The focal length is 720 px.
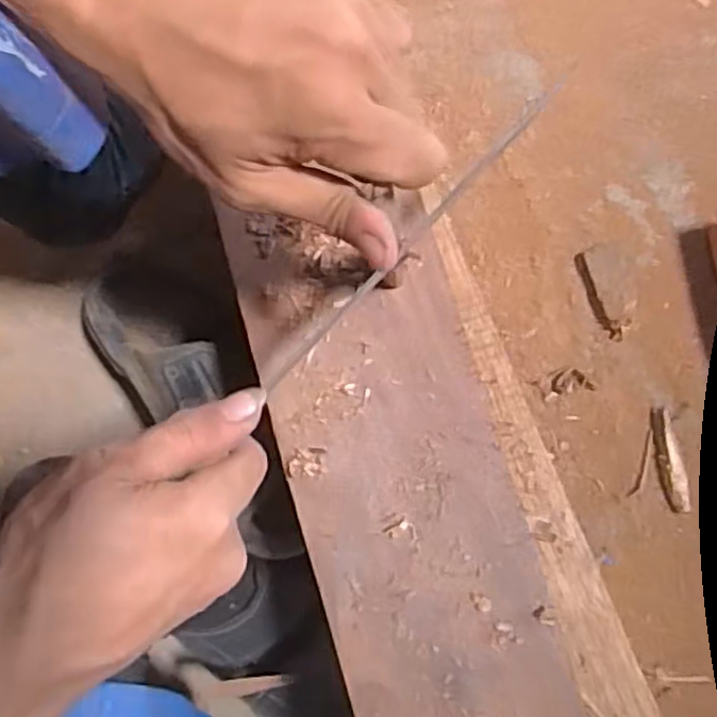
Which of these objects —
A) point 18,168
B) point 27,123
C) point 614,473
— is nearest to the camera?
point 27,123

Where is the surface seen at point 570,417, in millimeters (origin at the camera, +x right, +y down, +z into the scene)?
(172, 48, 582)

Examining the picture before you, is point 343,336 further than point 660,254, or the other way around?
point 660,254

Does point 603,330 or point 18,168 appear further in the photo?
point 603,330

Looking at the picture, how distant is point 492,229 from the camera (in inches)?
24.25

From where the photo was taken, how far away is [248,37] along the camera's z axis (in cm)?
23.6

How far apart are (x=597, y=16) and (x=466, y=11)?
0.384 ft

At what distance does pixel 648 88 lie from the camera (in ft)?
2.07

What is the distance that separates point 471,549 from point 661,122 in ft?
1.45

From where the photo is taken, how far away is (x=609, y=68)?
63.6 cm

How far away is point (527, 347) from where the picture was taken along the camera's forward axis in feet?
1.95

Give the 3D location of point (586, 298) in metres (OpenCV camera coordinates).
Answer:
(0.190, -0.050, 0.599)

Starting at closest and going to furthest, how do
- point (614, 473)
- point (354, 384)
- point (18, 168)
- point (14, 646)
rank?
1. point (14, 646)
2. point (18, 168)
3. point (354, 384)
4. point (614, 473)

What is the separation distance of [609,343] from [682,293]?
7.6 cm

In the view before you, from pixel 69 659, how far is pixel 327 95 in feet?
0.68

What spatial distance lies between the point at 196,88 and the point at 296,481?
21.0cm

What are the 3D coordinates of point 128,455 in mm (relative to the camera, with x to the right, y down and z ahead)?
(-83, 35, 260)

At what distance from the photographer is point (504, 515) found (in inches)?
14.87

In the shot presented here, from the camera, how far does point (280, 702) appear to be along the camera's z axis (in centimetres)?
50.5

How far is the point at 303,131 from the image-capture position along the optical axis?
0.774ft

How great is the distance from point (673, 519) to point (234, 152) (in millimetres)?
479

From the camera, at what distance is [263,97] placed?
23.6 centimetres

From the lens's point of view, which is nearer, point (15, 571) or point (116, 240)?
point (15, 571)
